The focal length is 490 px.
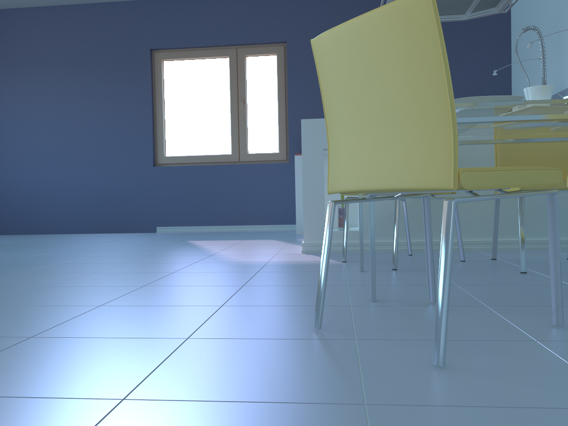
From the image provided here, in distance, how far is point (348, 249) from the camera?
2.91 meters

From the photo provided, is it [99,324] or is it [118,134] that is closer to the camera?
[99,324]

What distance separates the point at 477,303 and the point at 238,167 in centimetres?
397

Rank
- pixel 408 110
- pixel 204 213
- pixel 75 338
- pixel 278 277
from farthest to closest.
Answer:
pixel 204 213, pixel 278 277, pixel 75 338, pixel 408 110

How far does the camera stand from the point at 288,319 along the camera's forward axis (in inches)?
51.5

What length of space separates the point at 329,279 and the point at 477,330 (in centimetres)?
83

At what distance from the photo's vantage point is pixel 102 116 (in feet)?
17.5

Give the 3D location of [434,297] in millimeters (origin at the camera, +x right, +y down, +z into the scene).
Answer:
(443, 250, 1453)

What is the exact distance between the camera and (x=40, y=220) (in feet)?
17.9

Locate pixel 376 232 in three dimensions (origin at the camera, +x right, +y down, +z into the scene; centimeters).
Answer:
(55, 12, 291)

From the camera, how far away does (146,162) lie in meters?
5.31

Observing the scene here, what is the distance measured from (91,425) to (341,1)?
508cm

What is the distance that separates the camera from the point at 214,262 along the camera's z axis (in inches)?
102

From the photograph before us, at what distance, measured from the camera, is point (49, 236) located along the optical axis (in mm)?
5166

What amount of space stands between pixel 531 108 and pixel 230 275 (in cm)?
129

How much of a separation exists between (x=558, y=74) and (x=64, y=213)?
4.97 metres

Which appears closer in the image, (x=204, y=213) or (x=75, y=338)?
(x=75, y=338)

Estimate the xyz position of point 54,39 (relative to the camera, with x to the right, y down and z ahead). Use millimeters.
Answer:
(-2508, -1895, 5379)

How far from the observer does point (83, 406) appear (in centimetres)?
77

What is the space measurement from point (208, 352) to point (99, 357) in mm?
225

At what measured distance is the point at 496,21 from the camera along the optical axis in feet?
16.1

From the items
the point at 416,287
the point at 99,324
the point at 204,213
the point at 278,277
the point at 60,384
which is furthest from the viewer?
the point at 204,213

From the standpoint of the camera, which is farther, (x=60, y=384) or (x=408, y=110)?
(x=408, y=110)
